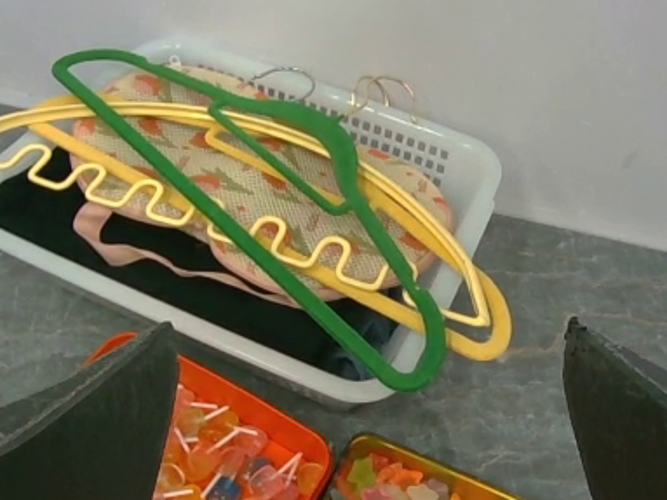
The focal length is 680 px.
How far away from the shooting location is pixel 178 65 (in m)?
0.610

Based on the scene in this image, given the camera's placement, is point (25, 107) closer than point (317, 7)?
No

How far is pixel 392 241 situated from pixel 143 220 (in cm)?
17.9

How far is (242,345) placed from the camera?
16.95 inches

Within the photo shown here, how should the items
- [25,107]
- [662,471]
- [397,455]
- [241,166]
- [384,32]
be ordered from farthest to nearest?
[25,107] > [384,32] > [241,166] > [397,455] > [662,471]

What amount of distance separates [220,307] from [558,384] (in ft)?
0.903

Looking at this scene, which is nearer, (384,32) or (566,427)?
(566,427)

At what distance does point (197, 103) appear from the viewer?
22.57 inches

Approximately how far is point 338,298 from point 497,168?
17.9 centimetres

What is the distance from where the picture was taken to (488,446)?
0.503 m

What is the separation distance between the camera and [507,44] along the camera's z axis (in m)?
0.543

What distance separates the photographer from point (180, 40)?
62.8 cm

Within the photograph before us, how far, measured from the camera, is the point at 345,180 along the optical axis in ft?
1.629

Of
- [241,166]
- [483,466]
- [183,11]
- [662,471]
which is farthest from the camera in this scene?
[183,11]

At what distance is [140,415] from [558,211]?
1.909 ft

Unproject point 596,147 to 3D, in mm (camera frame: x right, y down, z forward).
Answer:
(233, -91, 588)

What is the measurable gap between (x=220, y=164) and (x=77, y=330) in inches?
6.98

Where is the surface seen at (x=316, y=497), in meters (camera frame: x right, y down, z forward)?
(-0.011, 0.155, 0.428)

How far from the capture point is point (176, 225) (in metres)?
0.479

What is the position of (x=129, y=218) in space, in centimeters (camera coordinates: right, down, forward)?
(-15.4, -2.4, 52.8)

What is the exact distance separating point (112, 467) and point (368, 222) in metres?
0.366

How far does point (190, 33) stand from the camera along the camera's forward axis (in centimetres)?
62.2

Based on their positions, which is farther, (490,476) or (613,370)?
(490,476)
